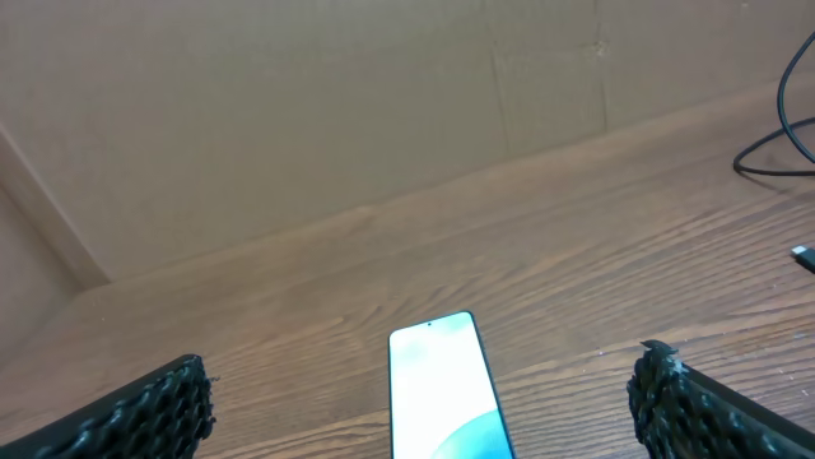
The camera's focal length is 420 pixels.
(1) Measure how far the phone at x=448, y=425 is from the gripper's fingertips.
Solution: roughly 20.0 centimetres
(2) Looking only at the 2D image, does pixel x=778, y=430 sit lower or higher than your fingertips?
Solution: lower
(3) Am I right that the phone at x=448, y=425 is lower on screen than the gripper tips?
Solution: yes
